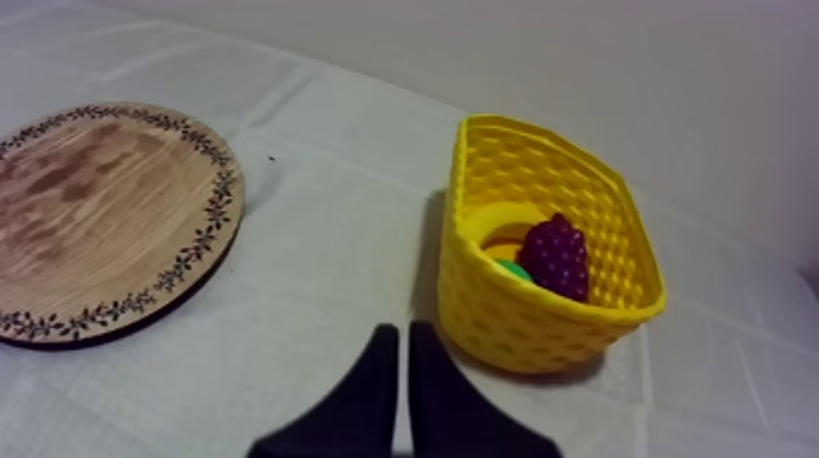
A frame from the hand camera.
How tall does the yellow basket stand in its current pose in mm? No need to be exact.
104 mm

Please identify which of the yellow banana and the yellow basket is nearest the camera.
The yellow basket

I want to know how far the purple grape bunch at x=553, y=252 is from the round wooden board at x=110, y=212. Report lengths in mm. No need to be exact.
387 mm

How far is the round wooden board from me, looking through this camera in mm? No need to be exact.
339 mm

